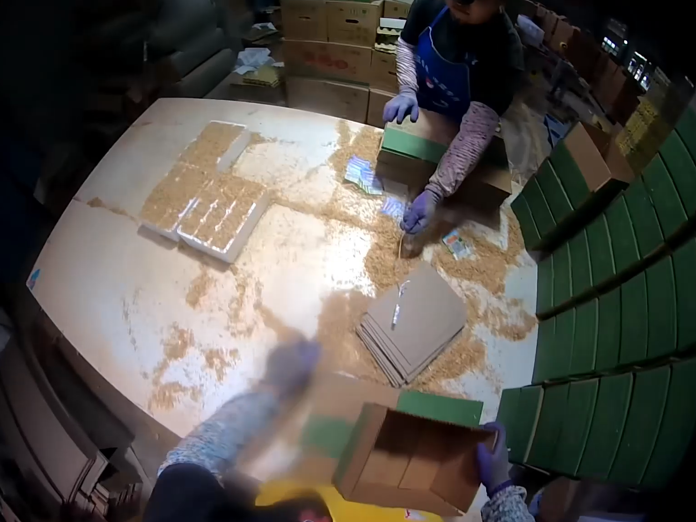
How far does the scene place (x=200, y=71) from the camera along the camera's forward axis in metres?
1.680

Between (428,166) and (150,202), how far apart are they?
932 mm

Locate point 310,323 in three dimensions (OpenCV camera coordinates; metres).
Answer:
(-0.090, 0.157, 0.684)

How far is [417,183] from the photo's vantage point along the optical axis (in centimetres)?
88.7

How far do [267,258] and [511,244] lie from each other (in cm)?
79.8

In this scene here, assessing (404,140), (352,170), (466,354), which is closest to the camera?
(466,354)

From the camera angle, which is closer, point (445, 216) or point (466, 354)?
point (466, 354)

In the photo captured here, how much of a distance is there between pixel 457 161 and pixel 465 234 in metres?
0.261

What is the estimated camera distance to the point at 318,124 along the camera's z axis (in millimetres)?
1015

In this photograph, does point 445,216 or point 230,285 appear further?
point 445,216

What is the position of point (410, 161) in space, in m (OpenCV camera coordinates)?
(0.219, -0.331, 0.893)

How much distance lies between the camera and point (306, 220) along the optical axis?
81.2 cm

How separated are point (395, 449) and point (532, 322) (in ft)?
1.881

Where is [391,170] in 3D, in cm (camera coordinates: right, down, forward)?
(15.2, -30.1, 90.0)

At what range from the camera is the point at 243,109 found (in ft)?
3.378

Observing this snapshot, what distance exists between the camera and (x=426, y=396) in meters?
0.633

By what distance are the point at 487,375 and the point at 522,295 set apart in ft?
0.946

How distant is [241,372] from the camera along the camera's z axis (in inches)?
24.86

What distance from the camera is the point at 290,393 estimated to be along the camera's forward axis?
1.572 feet

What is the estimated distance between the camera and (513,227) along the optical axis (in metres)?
0.872

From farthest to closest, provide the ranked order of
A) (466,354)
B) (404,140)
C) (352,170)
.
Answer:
(352,170), (404,140), (466,354)

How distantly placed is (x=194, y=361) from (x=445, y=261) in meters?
0.751

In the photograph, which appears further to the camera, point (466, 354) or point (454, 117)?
point (454, 117)
